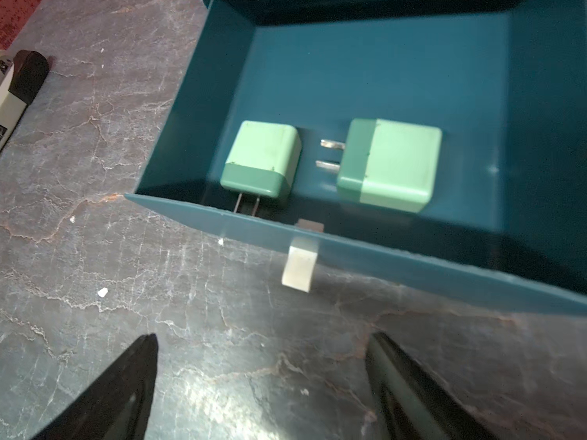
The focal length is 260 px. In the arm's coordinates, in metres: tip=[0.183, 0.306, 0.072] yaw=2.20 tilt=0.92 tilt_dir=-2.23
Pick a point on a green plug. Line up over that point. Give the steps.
Green plug: at (386, 170)
Where the gripper would land: (296, 341)
Offset right in the picture ≈ 0.057 m
Offset up in the picture ≈ 0.077 m
Picture right, in the arm's axes = (cos(yaw), sin(yaw)) = (cos(2.20), sin(2.20)) = (-0.589, 0.808)
Picture up, in the arm's axes = (-sin(yaw), cos(yaw)) = (-0.808, -0.589)
Move = offset right × picture right + offset up × picture up = 0.057 × (-0.589, 0.808) + 0.077 × (-0.808, -0.589) = (-0.096, 0.001) m
Goal = tip + move = (0.183, 0.306) + (-0.096, 0.001) = (0.087, 0.307) m
Distance to move = √((-0.096)² + 0.001²) = 0.096 m
Lined up before the move (within 0.02 m)? 0.096 ≥ 0.02, so no
